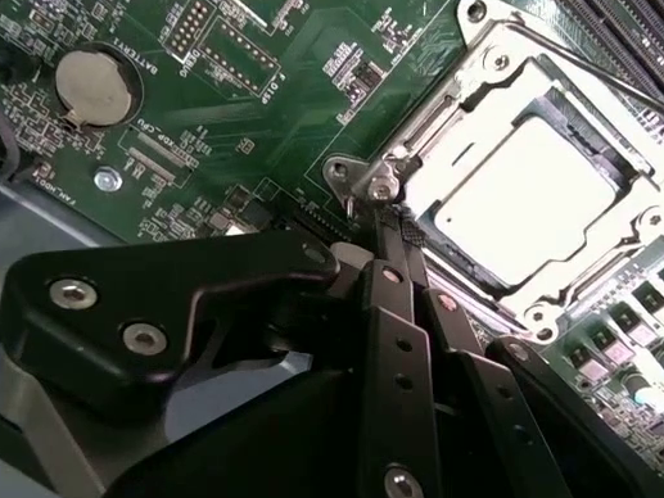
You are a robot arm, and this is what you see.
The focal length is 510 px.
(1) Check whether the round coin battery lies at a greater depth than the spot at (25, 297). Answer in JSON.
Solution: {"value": true}
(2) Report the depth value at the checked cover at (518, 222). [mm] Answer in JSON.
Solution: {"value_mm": null}
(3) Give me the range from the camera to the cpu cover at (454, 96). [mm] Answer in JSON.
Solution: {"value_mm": 136}
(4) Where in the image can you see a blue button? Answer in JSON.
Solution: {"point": null}
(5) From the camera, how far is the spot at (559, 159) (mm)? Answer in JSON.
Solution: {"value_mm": 141}
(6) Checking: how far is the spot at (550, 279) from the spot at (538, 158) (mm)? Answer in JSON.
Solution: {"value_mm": 42}
